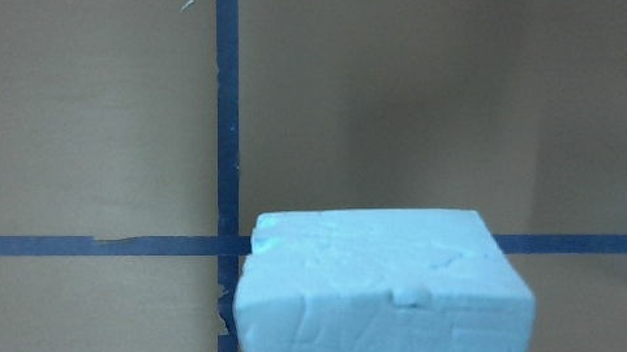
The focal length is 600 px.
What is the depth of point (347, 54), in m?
0.276
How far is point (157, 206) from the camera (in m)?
0.285
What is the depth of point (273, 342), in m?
0.123
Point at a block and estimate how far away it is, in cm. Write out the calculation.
Location: (383, 321)
Opposite edges: (239, 331), (531, 331)
Size in pixels = 531 - 239 = 292 px
True size ≈ 5.9 cm
Distance = focal length × true size / size in pixels = 600 × 5.9 / 292 = 12.1 cm
